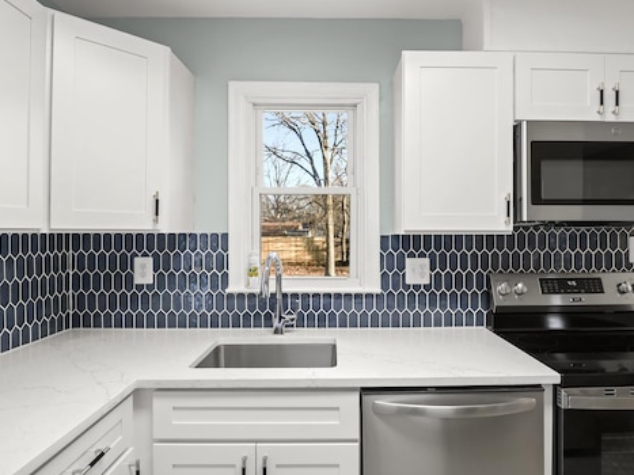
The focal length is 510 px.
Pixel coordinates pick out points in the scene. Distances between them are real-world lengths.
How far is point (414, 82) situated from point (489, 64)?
31 centimetres

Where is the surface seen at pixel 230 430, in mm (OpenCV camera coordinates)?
(-283, 634, 1711)

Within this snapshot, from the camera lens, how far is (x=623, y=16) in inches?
81.8

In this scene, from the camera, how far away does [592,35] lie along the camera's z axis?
208cm

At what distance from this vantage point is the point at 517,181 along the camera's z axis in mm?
2062

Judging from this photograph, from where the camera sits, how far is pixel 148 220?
2.06 m

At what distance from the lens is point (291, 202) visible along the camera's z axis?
2.53 metres

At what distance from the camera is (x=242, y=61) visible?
245 cm

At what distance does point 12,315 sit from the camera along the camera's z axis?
6.75ft

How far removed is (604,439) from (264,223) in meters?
1.65

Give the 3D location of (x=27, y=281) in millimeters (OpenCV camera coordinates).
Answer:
(-1174, 179, 2155)

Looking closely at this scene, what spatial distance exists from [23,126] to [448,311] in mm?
1869

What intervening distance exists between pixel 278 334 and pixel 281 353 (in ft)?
0.30

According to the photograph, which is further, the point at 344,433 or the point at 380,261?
the point at 380,261

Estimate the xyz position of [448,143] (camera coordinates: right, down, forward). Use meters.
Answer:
(0.54, -0.39, 2.07)

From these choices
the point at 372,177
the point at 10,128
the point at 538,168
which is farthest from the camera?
the point at 372,177

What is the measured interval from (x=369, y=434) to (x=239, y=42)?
1.83 metres

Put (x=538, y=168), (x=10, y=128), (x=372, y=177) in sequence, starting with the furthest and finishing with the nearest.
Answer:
(x=372, y=177) → (x=538, y=168) → (x=10, y=128)

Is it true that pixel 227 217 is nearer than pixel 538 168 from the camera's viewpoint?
No

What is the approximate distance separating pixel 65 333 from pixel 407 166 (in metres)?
1.71

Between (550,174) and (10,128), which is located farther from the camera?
(550,174)

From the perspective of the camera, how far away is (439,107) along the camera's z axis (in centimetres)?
207

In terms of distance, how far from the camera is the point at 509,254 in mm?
2414
